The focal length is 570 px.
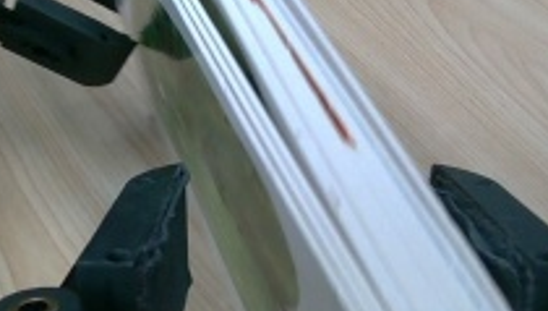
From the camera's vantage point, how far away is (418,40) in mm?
289

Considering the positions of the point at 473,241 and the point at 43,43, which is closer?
the point at 473,241

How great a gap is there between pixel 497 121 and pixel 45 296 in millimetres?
227

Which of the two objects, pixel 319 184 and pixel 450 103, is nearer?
pixel 319 184

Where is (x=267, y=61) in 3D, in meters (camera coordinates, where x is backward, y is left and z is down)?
(-0.087, 0.001, -0.014)

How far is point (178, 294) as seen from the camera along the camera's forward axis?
8.3 centimetres

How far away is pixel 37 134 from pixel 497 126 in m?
0.20

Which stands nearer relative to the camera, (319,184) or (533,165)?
(319,184)

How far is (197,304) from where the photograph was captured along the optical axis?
20.0cm

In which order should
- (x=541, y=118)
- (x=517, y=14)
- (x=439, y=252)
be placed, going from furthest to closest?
1. (x=517, y=14)
2. (x=541, y=118)
3. (x=439, y=252)

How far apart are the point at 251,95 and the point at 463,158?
0.18 m

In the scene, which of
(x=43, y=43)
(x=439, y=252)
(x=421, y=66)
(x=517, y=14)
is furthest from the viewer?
(x=517, y=14)

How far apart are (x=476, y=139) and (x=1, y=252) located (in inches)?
7.87

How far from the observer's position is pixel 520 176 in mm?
235

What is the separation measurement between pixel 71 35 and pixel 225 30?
0.11 metres

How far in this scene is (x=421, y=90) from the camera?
26.7 cm

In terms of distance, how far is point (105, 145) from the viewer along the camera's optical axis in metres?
0.25

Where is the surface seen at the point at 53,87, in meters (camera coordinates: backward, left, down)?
(-0.270, 0.106, -0.033)

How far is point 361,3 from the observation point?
307 millimetres

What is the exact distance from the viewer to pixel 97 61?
0.19 meters

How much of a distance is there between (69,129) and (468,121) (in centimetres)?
17.8

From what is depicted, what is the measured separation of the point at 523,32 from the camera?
11.47 inches

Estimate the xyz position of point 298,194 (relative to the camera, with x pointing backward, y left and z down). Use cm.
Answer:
(-7.4, -0.3, 0.5)
